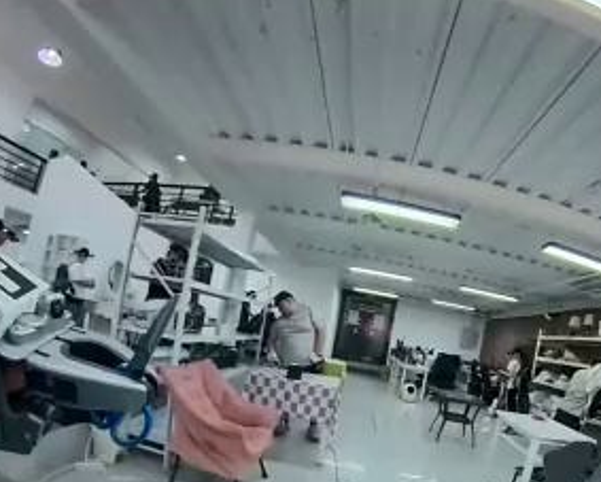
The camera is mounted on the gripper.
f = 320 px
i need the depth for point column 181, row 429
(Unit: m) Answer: ~2.730 m
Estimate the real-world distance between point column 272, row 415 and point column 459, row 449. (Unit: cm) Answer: ~402.0 cm
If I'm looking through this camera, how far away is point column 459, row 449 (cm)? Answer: ~458.2 cm
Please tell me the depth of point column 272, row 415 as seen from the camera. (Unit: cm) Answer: ~328.4 cm
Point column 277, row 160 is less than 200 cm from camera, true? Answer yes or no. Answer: no
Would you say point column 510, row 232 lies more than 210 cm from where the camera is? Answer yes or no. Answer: yes
